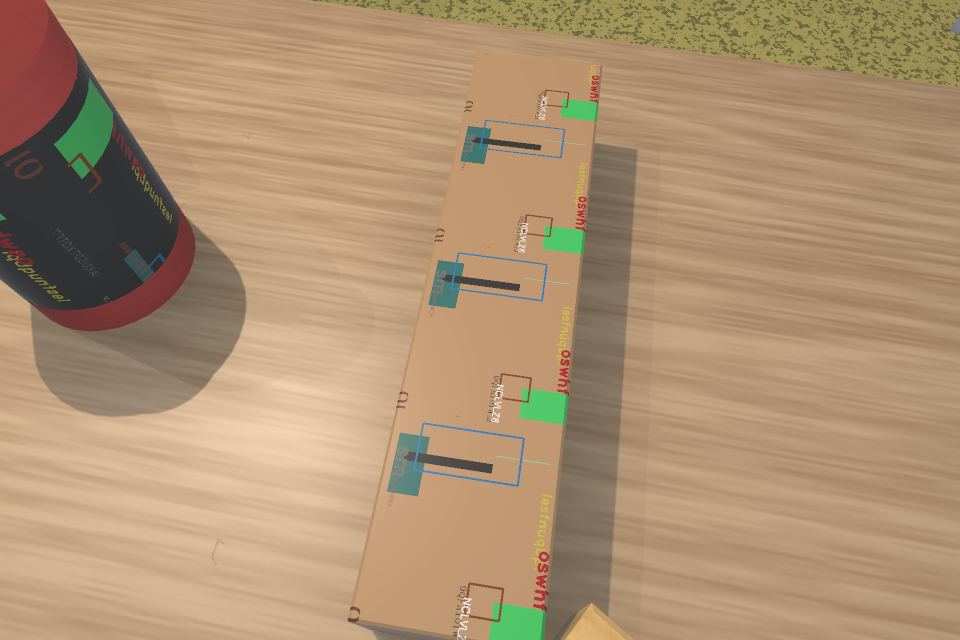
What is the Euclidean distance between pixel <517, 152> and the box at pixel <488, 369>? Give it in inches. About 3.0 inches.
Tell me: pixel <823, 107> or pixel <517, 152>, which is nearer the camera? Pixel <517, 152>.
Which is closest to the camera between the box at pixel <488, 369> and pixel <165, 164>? The box at pixel <488, 369>.
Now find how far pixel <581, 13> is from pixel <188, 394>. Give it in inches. About 55.9 inches.
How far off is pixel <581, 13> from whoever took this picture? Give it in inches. About 56.1 inches.
